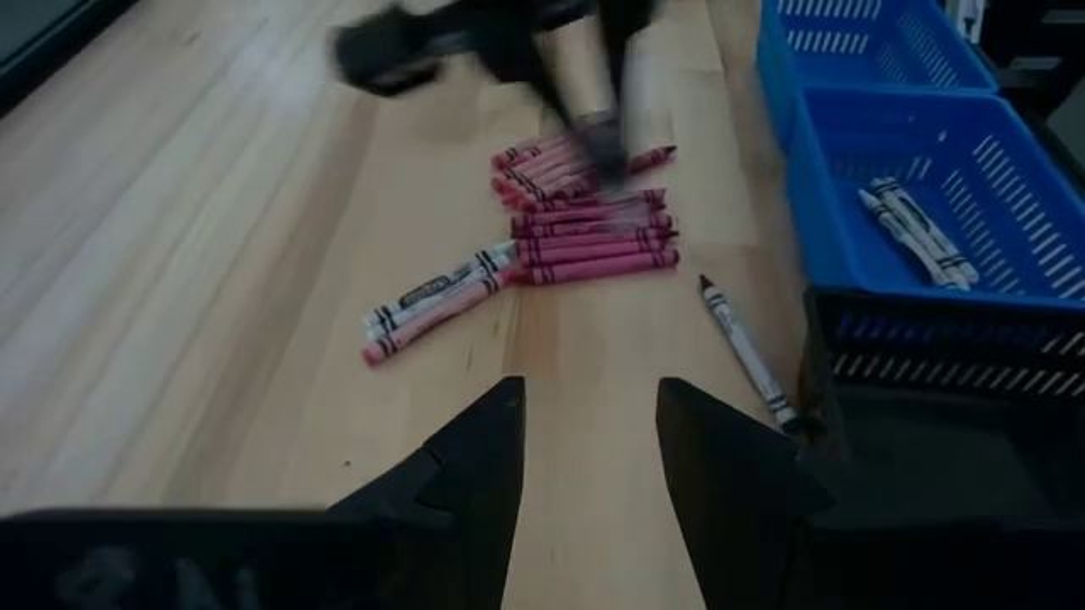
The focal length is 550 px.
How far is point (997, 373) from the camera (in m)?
0.236
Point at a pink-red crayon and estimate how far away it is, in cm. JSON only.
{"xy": [477, 290], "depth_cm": 28.5}
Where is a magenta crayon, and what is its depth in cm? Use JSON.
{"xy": [646, 234], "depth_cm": 30.6}
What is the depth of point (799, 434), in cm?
23.6
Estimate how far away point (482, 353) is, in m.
0.265
